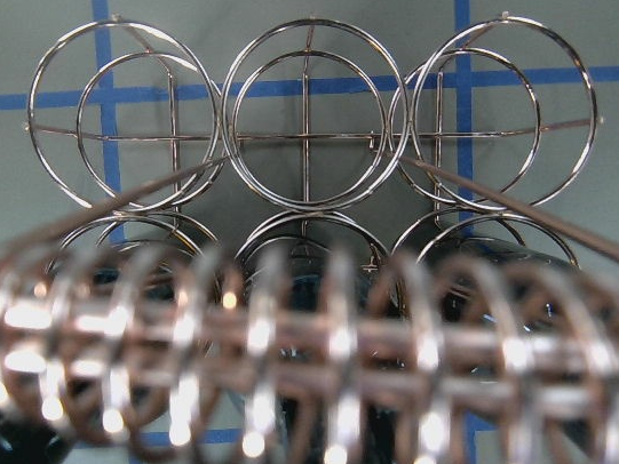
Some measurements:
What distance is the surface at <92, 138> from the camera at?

34.8 cm.

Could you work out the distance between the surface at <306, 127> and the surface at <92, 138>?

14.2 cm.

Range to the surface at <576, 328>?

12.0 cm.

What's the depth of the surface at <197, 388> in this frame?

11.4 cm.

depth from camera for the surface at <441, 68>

34.6 cm.

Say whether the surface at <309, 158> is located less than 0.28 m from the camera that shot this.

No.

